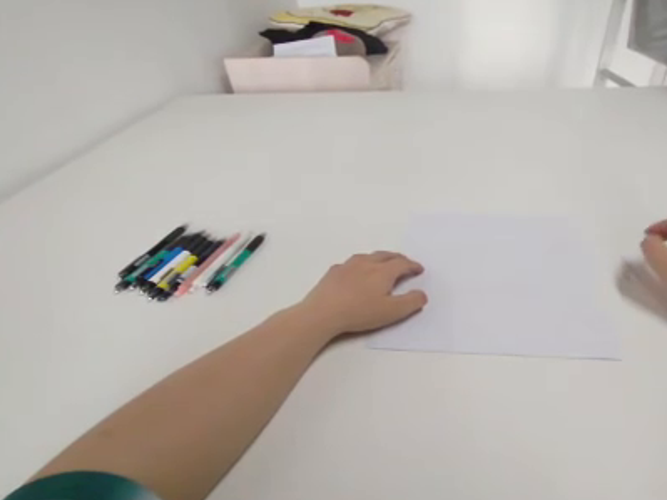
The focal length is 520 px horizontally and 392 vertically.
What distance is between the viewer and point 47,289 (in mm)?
603

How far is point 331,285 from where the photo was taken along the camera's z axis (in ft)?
1.514

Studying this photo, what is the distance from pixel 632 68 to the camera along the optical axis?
186.4 centimetres

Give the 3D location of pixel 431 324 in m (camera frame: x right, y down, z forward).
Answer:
(0.090, 0.090, 0.455)

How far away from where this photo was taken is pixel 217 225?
2.298ft

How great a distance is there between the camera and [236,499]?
43.4 centimetres

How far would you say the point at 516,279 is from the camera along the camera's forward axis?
49.7cm

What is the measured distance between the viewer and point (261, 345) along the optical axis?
381 millimetres

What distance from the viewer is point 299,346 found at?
0.400m

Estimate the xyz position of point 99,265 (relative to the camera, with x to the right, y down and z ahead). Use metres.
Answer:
(-0.254, 0.025, 0.630)

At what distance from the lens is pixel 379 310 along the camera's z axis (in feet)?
1.479
